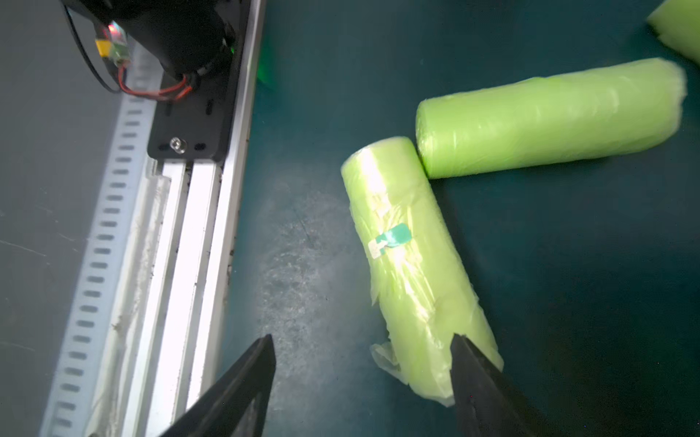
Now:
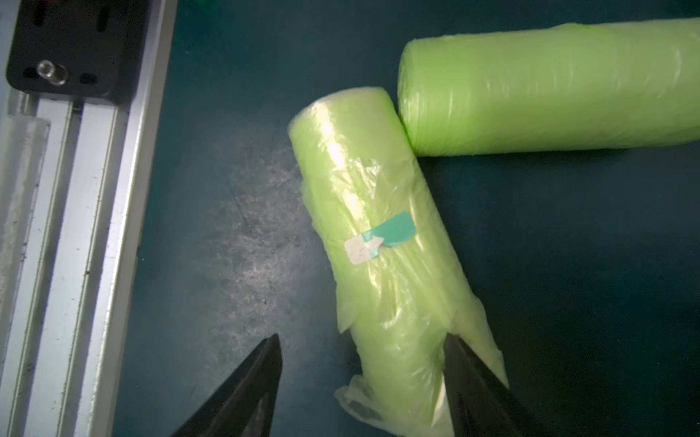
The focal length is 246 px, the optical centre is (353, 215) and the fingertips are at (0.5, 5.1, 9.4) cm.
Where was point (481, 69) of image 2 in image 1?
[473, 115]
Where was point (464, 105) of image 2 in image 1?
[464, 141]
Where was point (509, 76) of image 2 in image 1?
[494, 118]
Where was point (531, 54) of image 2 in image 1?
[506, 105]
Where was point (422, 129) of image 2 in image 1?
[436, 160]
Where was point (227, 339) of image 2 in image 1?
[299, 329]
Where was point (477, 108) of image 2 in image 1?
[473, 142]
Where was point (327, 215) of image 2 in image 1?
[365, 227]
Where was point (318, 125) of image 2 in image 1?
[360, 165]
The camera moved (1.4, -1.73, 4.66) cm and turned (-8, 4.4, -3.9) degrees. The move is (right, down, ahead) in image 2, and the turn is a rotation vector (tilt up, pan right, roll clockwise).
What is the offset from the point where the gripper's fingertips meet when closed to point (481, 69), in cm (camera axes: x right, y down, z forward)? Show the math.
Same point in image 1: (473, 115)
Lens distortion: small
Corrected for the turn = (473, 115) rotated by (8, -4.4, 3.9) degrees = (465, 85)
Shift in x = 465 − 481 = -16 px
Pixels from centre = 465 − 353 = 112 px
Depth = (focal length × move right − pixels from centre × move ahead) ÷ shift = (246 × 1.4 − 112 × 4.66) ÷ (-16) = (344.4 − 521.92) ÷ (-16) = -177.52 ÷ (-16) = 11.1 cm
Right of the camera ≈ 5.8 cm
Down from the camera ≈ -6.1 cm
From the fingertips = (right, down, depth) − fingertips = (5.8, -6.1, 11.1) − (0.5, 5.1, 9.4) = (5.3, -11.2, 1.7) cm
Is that point where the fingertips would close? no
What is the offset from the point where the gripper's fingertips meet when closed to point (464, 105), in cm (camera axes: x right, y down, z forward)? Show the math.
Same point in image 1: (464, 141)
Lens distortion: small
Corrected for the turn = (464, 141) rotated by (8, -4.4, 3.9) degrees = (453, 112)
Shift in x = 453 − 464 = -11 px
Pixels from centre = 453 − 353 = 100 px
Depth = (focal length × move right − pixels from centre × move ahead) ÷ shift = (246 × 1.4 − 100 × 4.66) ÷ (-11) = (344.4 − 466) ÷ (-11) = -121.6 ÷ (-11) = 11.1 cm
Right of the camera ≈ 5.0 cm
Down from the camera ≈ -4.6 cm
From the fingertips = (right, down, depth) − fingertips = (5.0, -4.6, 11.1) − (0.5, 5.1, 9.4) = (4.5, -9.7, 1.7) cm
Is that point where the fingertips would close? no
